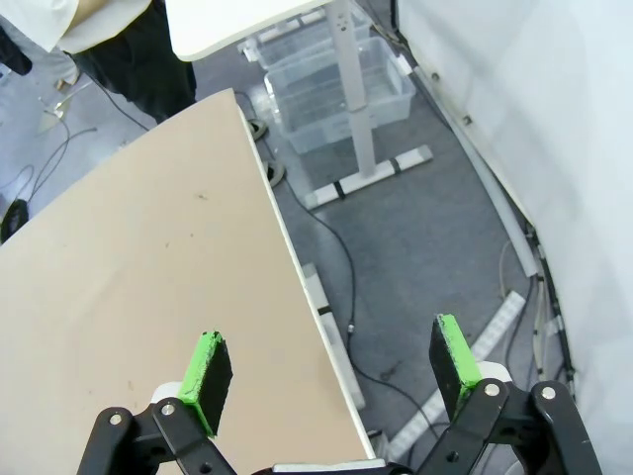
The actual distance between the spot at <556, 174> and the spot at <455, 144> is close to 1.6 feet.
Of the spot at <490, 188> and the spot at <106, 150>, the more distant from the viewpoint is the spot at <106, 150>.
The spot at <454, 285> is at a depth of 3.8 feet.
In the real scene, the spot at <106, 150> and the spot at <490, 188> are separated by 6.2 feet, point to point.
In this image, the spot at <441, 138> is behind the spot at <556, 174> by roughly 1.5 feet.
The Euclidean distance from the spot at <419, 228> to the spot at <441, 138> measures 1.3 feet.
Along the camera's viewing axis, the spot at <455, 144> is 4.3 feet out.
